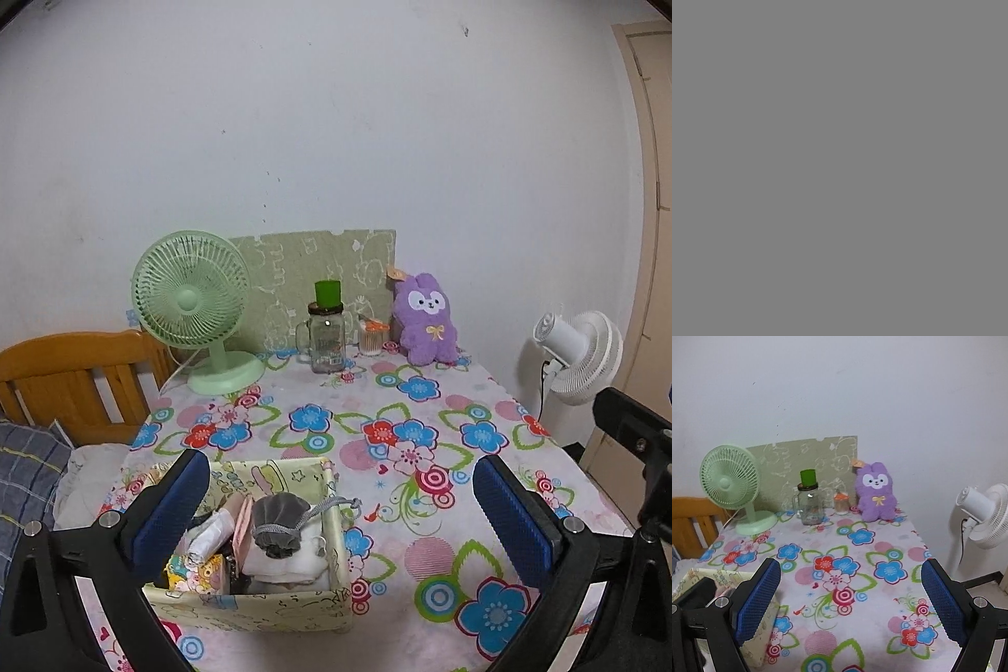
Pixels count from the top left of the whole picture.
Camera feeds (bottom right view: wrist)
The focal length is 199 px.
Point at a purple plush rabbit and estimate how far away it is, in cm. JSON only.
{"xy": [878, 493], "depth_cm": 67.5}
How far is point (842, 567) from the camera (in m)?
0.477
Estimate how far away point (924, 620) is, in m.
0.313
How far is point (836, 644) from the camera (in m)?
0.284
